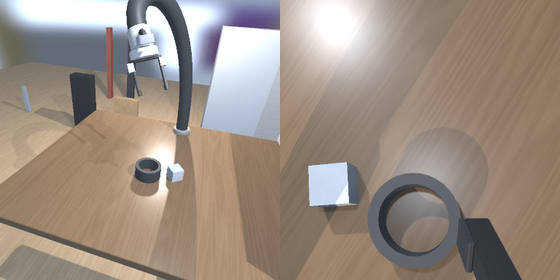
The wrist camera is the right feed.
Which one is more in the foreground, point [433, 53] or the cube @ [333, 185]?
the cube @ [333, 185]
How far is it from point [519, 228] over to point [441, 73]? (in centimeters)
I'd say 20.7 centimeters.
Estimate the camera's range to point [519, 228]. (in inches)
Depth: 17.8 inches.
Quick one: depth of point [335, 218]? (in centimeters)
Depth: 47.1 centimeters.
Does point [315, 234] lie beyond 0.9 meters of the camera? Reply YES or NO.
NO.
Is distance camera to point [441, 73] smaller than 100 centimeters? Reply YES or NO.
YES.
